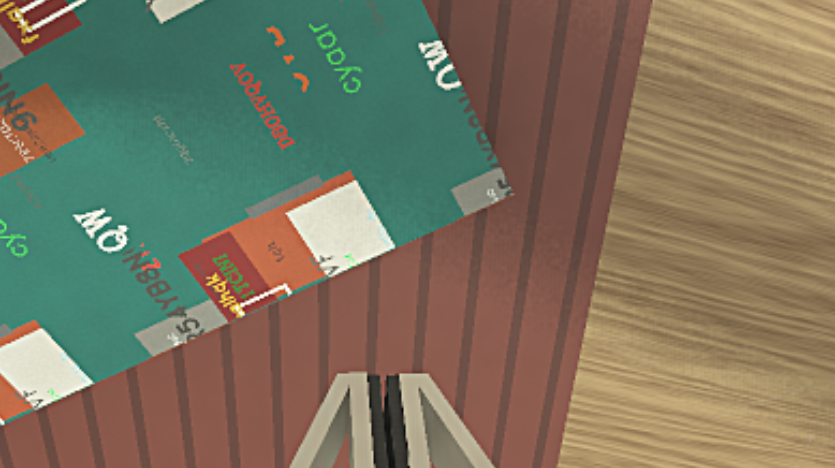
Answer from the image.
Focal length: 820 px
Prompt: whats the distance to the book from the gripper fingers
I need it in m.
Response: 0.107

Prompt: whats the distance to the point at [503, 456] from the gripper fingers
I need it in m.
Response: 0.171

